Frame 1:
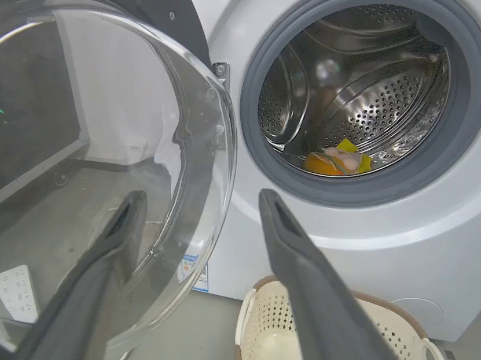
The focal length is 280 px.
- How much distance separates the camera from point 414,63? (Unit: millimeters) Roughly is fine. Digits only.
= 701
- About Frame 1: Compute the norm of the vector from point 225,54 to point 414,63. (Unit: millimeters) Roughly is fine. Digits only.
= 514
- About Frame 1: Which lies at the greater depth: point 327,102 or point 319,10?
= point 327,102
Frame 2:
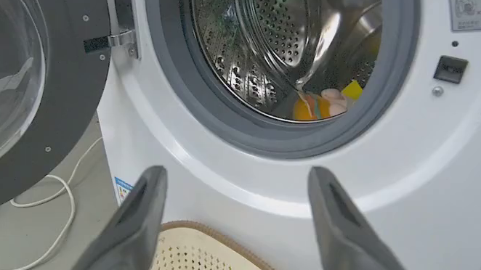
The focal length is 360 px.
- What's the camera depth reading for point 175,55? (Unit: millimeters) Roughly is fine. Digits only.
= 514
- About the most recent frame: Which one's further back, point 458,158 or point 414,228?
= point 414,228
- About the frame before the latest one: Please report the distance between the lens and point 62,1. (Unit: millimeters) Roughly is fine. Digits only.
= 180
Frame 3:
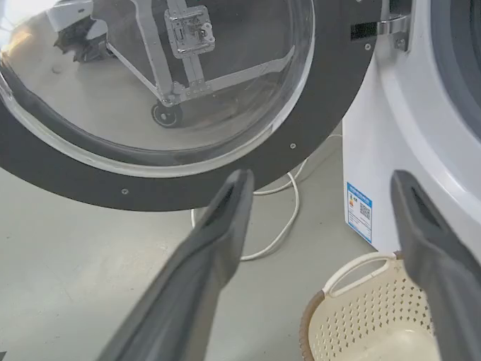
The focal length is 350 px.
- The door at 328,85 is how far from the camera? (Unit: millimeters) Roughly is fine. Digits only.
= 398
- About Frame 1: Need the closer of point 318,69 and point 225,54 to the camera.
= point 225,54
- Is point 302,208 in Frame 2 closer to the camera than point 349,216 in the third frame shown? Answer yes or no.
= yes
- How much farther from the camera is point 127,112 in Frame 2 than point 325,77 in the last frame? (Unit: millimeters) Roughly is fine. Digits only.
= 198
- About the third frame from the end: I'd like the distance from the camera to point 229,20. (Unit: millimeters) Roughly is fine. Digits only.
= 406
